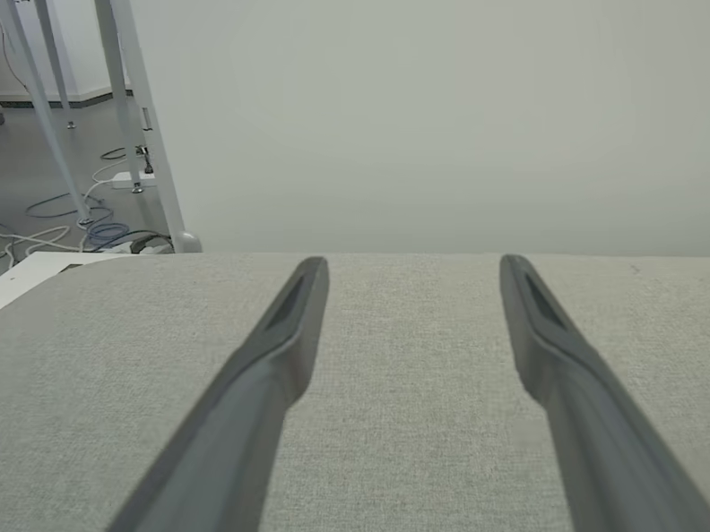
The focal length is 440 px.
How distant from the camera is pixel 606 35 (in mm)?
507

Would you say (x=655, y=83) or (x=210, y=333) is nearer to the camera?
(x=210, y=333)

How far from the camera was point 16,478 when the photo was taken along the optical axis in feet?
0.880

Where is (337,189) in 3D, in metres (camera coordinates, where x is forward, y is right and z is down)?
(0.695, -0.027, -0.124)

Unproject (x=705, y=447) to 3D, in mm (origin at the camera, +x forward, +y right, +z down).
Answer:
(245, 212, 111)

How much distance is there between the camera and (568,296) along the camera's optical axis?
0.384m

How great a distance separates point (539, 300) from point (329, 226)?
65.8 centimetres

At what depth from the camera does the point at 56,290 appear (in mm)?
461

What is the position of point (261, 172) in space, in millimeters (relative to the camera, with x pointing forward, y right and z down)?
(700, -147, -150)

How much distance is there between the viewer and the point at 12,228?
4.695ft

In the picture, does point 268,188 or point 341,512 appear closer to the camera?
point 341,512

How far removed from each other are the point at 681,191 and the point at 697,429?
490 millimetres

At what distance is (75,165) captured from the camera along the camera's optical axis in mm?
1947

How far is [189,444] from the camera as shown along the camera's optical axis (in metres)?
0.064

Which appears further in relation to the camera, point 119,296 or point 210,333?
point 119,296

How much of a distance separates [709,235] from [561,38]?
0.399 m

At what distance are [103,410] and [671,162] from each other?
72.6cm

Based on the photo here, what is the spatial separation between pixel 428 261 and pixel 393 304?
0.104 m

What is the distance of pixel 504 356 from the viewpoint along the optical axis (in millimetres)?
319

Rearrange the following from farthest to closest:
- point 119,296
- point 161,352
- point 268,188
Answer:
1. point 268,188
2. point 119,296
3. point 161,352

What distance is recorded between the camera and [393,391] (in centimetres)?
30.0

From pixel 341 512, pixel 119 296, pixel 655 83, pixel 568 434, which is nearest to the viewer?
pixel 568 434

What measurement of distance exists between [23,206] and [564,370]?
1.921 m
